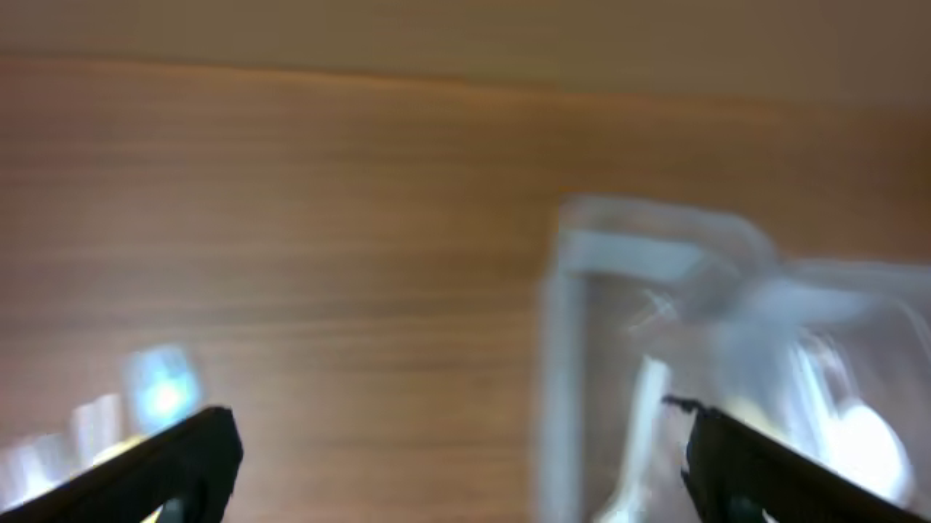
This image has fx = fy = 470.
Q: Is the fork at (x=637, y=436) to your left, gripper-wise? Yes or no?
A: No
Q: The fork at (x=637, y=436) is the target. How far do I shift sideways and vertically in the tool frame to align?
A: 12.3 centimeters to the right, 18.8 centimeters down
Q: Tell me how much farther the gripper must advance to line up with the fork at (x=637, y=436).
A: 17.8 centimeters
